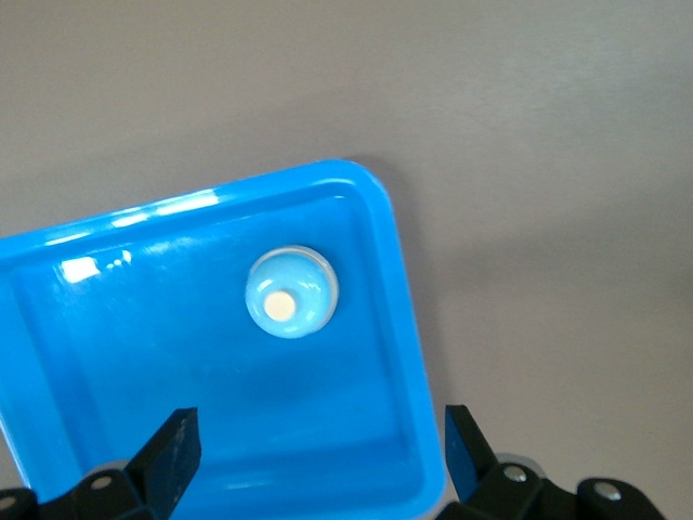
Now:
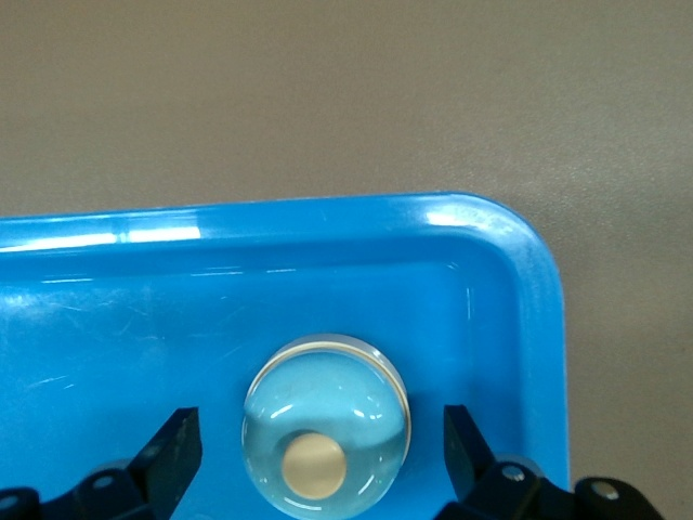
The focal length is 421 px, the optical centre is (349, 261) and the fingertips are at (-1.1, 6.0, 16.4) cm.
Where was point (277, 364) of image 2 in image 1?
[260, 263]
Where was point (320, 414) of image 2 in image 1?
[281, 284]
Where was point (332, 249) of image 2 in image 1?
[275, 199]
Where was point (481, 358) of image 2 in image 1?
[364, 246]
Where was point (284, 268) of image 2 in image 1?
[256, 213]
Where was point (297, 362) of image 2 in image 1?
[269, 262]
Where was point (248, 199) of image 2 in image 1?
[230, 178]
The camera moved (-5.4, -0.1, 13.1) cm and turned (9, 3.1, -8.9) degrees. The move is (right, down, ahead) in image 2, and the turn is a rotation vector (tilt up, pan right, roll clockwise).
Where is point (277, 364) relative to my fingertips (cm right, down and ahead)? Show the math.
Match in image 1: (260, 263)
Lens distortion: small
Without the rotation = (260, 263) rotated by (-9, -3.1, 8.9) degrees = (230, 314)
Shift in y = 314 - 364 = -50 px
Pixels from centre = 314 - 261 = 53 px
Depth = (focal length × move down - pixels from centre × move ahead) / shift = (421 × (-0.1) - 53 × 13.1) / (-50) = (-42.1 - 694.3) / (-50) = -736.4 / (-50) = 14.7 cm
Right of the camera = (x - centre x) × depth / focal length = (277 - 349) × 14.7 / 421 = -2.5 cm
Down from the camera = (y - centre y) × depth / focal length = (364 - 261) × 14.7 / 421 = 3.6 cm
From the fingertips = (right, down, depth) - fingertips = (-2.5, 3.6, 14.7) - (-1.1, 6.0, 16.4) = (-1.4, -2.4, -1.7) cm
Would closing now pinch that exact spot? no
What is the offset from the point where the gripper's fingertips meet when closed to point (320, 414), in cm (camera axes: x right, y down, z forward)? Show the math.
Match in image 1: (281, 284)
Lens distortion: small
Without the rotation = (281, 284) rotated by (-9, -3.1, 8.9) degrees = (248, 339)
Shift in y = 339 - 414 = -75 px
Pixels from centre = 339 - 261 = 78 px
Depth = (focal length × move down - pixels from centre × move ahead) / shift = (421 × (-0.1) - 78 × 13.1) / (-75) = (-42.1 - 1021.8) / (-75) = -1063.9 / (-75) = 14.2 cm
Right of the camera = (x - centre x) × depth / focal length = (320 - 349) × 14.2 / 421 = -1.0 cm
Down from the camera = (y - centre y) × depth / focal length = (414 - 261) × 14.2 / 421 = 5.2 cm
From the fingertips = (right, down, depth) - fingertips = (-1.0, 5.2, 14.2) - (-1.1, 6.0, 16.4) = (0.1, -0.8, -2.2) cm
Would closing now pinch that exact spot? maybe
